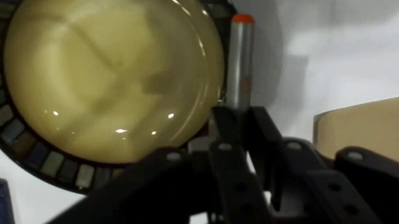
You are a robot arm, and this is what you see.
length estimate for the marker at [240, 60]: 4.2 centimetres
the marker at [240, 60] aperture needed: 1.1 centimetres
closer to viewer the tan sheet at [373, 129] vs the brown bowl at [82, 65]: The brown bowl
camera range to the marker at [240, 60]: 15.9 centimetres
